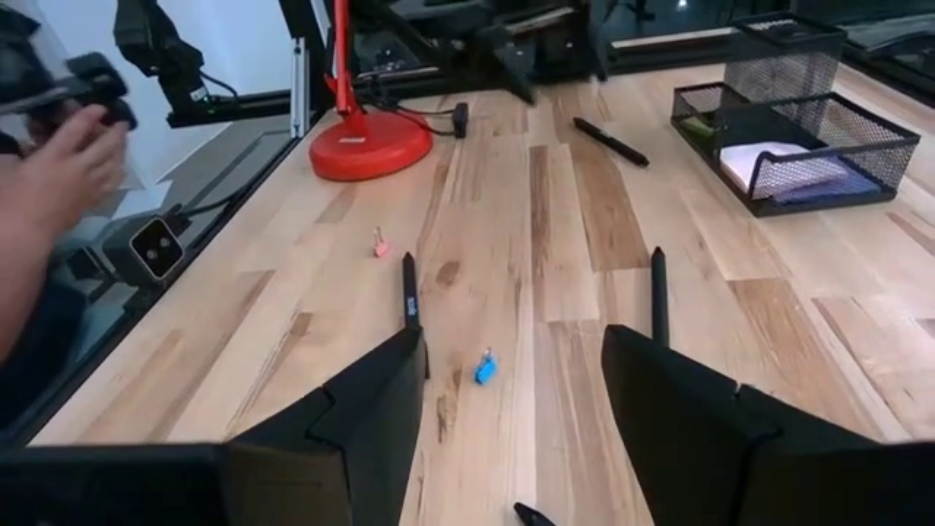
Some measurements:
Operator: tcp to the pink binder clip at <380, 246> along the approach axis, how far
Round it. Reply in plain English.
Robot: About 30 centimetres.
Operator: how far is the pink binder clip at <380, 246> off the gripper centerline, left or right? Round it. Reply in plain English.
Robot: Estimate: 10 centimetres to the left.
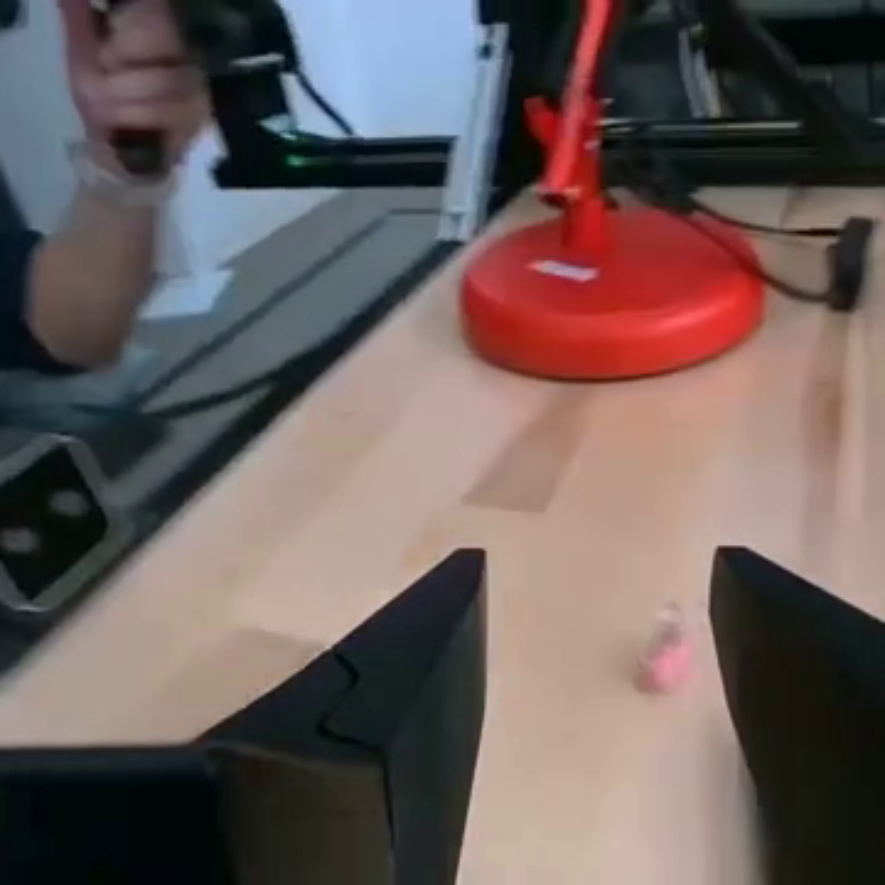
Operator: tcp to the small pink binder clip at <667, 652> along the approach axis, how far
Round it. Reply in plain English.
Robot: About 8 centimetres.
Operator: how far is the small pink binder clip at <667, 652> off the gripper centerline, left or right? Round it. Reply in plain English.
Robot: Estimate: 2 centimetres to the right.
